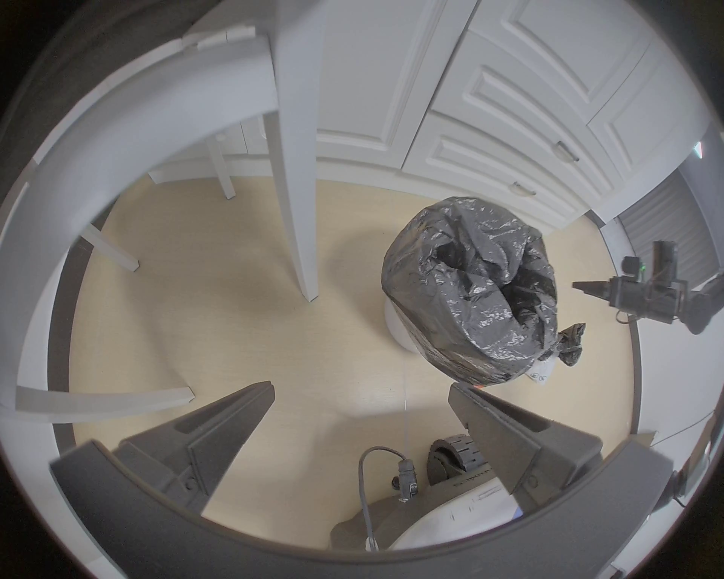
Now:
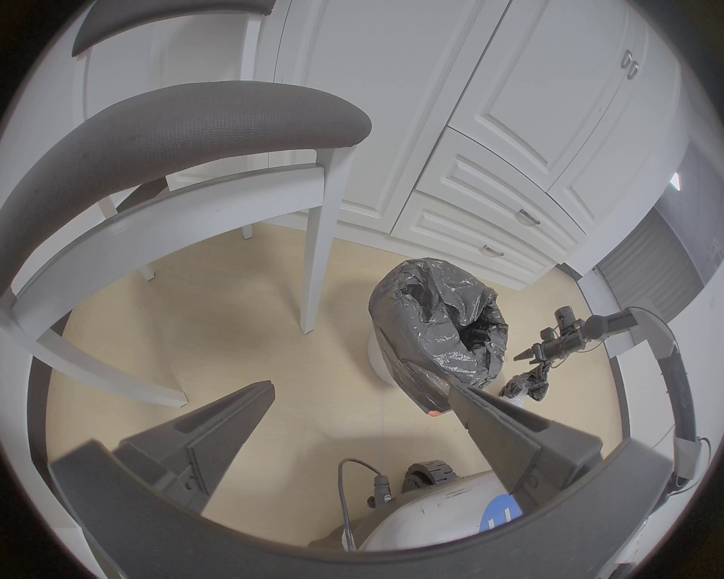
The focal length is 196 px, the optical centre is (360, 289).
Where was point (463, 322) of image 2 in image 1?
[505, 281]
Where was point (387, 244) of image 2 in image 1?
[398, 182]
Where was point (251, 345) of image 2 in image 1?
[249, 323]
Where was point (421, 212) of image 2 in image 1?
[438, 140]
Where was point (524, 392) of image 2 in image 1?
[555, 355]
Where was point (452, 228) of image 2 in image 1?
[478, 159]
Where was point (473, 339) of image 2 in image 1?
[516, 301]
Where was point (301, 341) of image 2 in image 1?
[305, 311]
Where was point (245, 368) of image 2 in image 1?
[246, 351]
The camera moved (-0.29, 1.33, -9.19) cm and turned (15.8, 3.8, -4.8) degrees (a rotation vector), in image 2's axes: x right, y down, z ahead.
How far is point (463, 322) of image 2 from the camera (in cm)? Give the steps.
Same point in image 1: (505, 281)
Lens distortion: too large to triangulate
Estimated depth ≈ 33.1 cm
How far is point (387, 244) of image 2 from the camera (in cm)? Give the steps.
Same point in image 1: (398, 182)
Lens distortion: too large to triangulate
Estimated depth ≈ 67.6 cm
